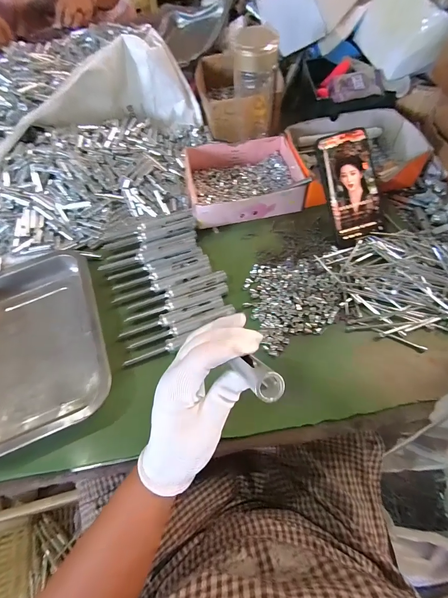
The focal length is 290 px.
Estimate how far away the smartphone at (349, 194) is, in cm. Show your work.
Edge pixels: (337, 132), (360, 238)
Actual size across the view ≈ 16.0 cm
Apparent size = sqrt((360 - 337)^2 + (238 - 132)^2) = 108 px
Depth = focal length * actual size / apparent size = 290 * 16.0 / 108 = 43.0 cm
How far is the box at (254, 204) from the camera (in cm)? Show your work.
Edge pixels: (188, 194), (304, 173)
Actual size across the view ≈ 19.9 cm
Apparent size = sqrt((304 - 188)^2 + (194 - 173)^2) = 118 px
Depth = focal length * actual size / apparent size = 290 * 19.9 / 118 = 48.9 cm
